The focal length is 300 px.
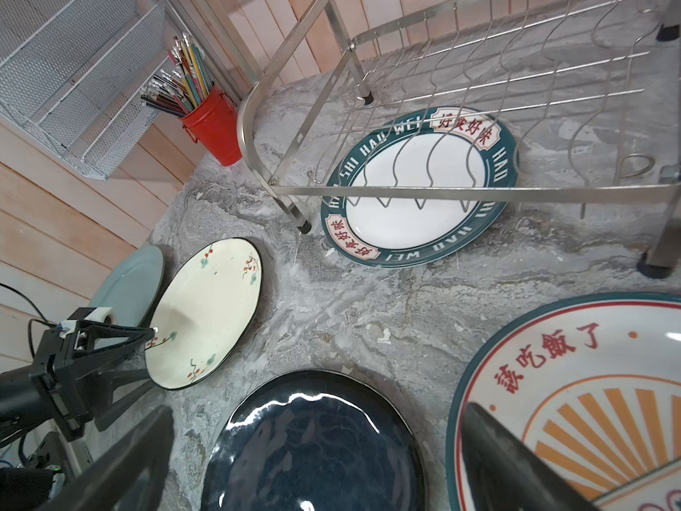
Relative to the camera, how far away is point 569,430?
0.609 ft

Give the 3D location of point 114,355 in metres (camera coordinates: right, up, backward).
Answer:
(-0.240, -0.100, -0.293)

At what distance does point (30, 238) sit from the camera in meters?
0.504

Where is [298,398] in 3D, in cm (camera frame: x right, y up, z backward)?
(-3.8, -11.6, -25.4)

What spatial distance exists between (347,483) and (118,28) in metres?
0.747

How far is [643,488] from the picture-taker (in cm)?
16.5

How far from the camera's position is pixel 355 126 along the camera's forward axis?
0.453 meters

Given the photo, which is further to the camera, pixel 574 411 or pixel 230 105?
pixel 230 105

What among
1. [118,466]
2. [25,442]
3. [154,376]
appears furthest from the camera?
[25,442]

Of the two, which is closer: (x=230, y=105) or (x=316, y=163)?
(x=316, y=163)

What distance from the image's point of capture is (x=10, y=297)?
495 mm

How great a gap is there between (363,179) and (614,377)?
274mm

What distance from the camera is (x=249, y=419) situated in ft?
0.875

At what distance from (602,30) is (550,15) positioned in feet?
0.239

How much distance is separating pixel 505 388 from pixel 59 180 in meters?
0.760

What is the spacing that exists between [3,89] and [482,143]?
2.093 ft

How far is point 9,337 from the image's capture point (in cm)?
50.1

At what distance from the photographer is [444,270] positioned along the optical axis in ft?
0.899

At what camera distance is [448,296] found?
0.261m

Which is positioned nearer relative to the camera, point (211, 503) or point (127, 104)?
point (211, 503)

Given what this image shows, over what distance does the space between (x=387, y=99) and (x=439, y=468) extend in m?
0.430

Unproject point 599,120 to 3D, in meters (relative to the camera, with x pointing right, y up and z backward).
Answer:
(0.227, 0.112, -0.281)

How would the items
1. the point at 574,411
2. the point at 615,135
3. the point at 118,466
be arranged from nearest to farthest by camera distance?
the point at 118,466
the point at 574,411
the point at 615,135
